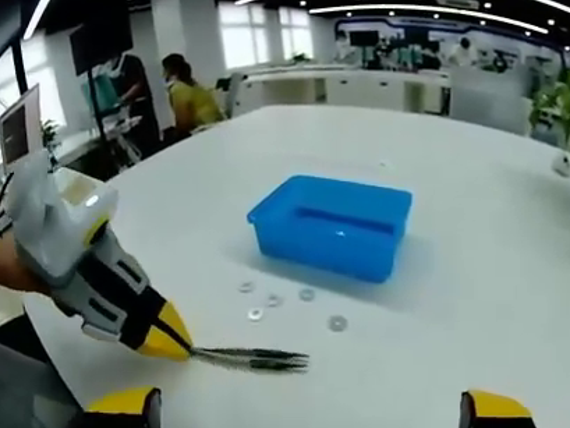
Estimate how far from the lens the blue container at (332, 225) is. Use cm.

38.6 cm

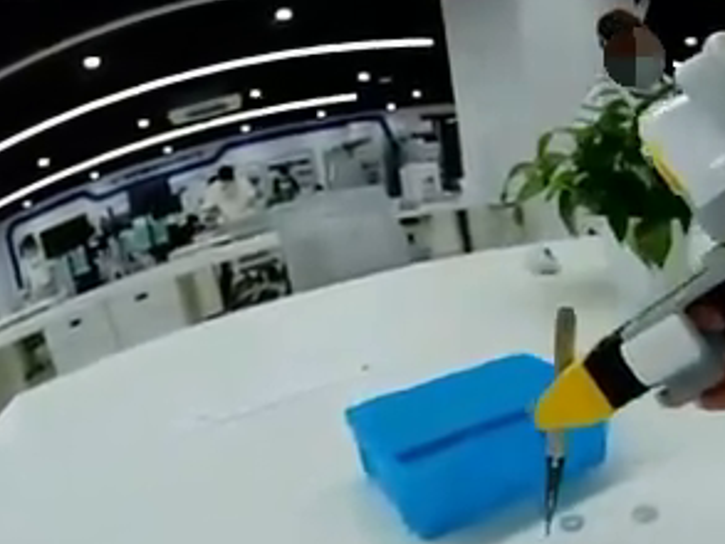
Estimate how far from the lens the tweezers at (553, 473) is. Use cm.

23.7 cm

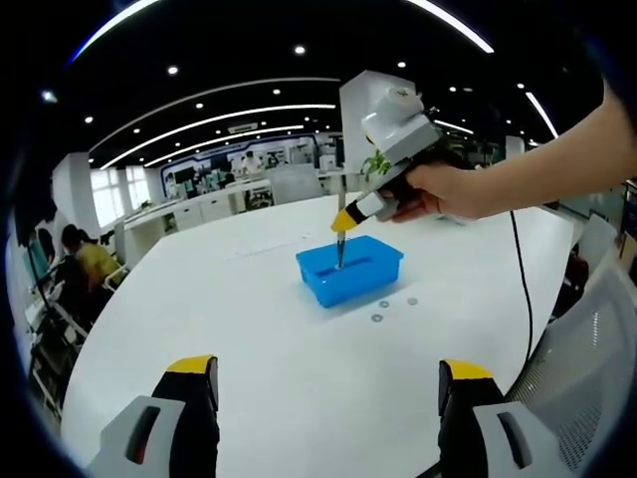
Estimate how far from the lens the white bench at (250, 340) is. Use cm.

27.7 cm

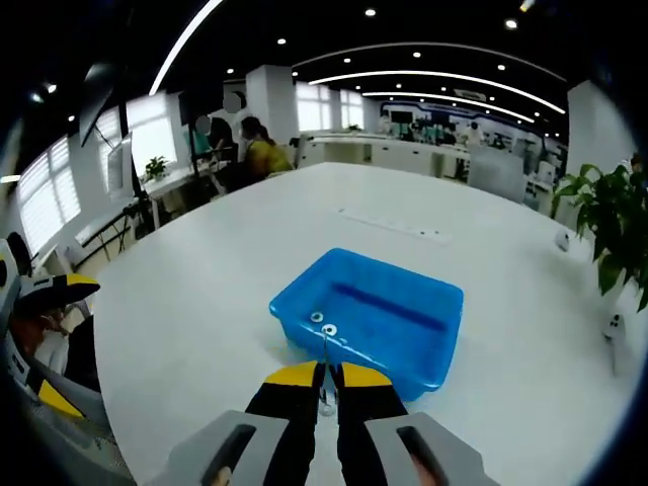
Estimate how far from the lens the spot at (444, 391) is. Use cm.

15.4 cm

